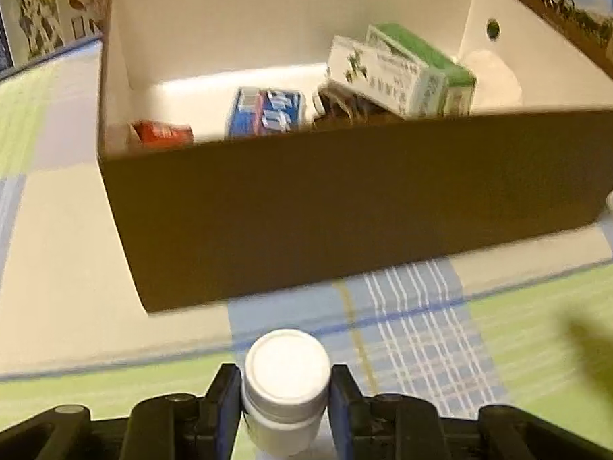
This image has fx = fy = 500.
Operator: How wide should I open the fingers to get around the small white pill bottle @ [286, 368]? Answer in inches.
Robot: around 0.9 inches
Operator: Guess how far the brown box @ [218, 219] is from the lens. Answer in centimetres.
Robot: around 23.7 centimetres
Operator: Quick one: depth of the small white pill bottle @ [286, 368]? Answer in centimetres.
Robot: around 13.4 centimetres
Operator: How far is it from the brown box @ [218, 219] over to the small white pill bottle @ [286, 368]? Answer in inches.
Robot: around 4.7 inches
